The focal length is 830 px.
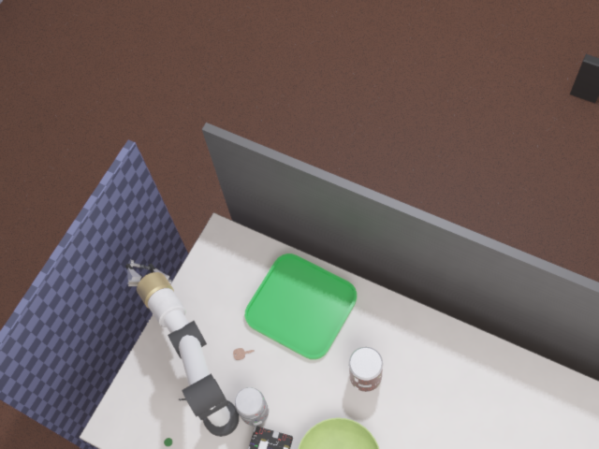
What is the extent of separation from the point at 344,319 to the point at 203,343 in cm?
34.8

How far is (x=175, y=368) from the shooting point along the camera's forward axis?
192.9 centimetres

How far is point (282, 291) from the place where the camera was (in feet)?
6.526

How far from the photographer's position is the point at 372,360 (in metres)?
1.792

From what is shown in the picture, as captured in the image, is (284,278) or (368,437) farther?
(284,278)

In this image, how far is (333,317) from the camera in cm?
195.2

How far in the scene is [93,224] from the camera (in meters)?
1.933

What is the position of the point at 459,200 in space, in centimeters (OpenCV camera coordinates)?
(54.4, -8.1, 283.6)

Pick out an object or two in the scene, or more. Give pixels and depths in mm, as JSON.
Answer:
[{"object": "jar", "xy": [252, 406], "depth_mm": 1773}]

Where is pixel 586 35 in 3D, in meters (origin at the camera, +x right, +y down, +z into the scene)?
(1.066, -0.704, 3.091)

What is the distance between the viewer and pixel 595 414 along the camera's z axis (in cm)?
181.9

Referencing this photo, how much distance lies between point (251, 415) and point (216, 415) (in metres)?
0.077

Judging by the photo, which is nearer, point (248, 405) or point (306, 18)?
point (248, 405)

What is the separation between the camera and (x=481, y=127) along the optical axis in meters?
2.953

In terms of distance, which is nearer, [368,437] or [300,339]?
[368,437]

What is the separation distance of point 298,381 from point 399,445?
26.6 centimetres

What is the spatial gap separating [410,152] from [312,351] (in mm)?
1204

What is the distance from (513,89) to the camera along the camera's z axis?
3.012m
